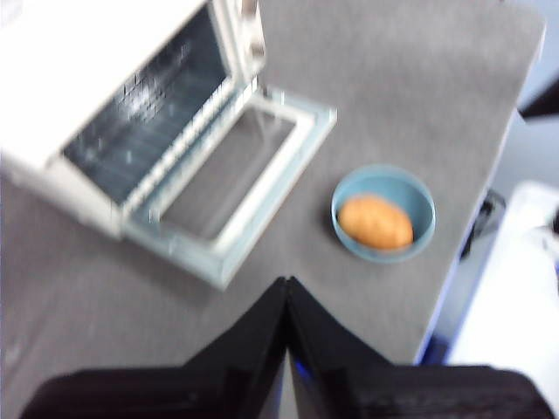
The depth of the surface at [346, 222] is 47.4 cm.
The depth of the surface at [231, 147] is 59.7 cm.
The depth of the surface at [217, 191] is 56.5 cm.
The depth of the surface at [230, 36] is 51.4 cm.
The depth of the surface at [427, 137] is 57.7 cm.
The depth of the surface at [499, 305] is 47.1 cm.
